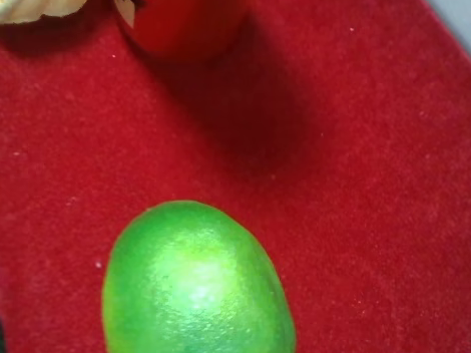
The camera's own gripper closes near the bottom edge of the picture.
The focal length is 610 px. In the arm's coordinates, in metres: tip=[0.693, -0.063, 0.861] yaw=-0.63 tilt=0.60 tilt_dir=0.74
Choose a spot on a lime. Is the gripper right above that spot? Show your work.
Lime: pixel (197, 317)
Spot straight below the gripper: (193, 337)
Error right in the image: about 0.001 m
Error up in the image: about 0.006 m
Image right, in the arm's axes = (cos(yaw), sin(yaw)) = (cos(-0.63), sin(-0.63)) = (0.808, -0.589)
Image up, in the arm's axes = (-sin(yaw), cos(yaw)) = (0.589, 0.808)
Move = error right * image right + error up * image up = 0.001 * (0.808, -0.589) + 0.006 * (0.589, 0.808) = (0.004, 0.004) m
Goal = tip + move = (0.693, -0.063) + (0.004, 0.004) = (0.697, -0.059) m
Length of the move = sqrt(0.004^2 + 0.004^2) = 0.006 m
Lined up (within 0.02 m)? 0.006 < 0.02, so yes
